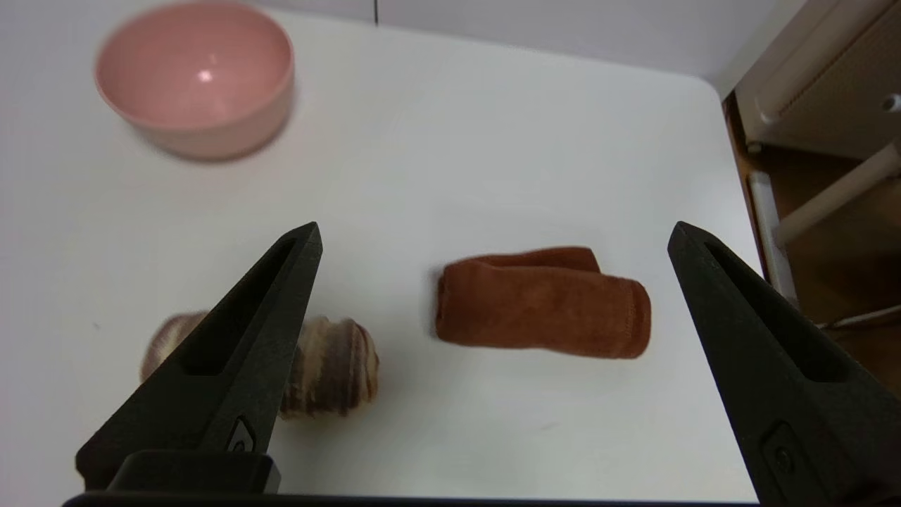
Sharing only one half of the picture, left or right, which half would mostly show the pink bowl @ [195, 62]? Left.
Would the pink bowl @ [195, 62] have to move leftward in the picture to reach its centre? No.
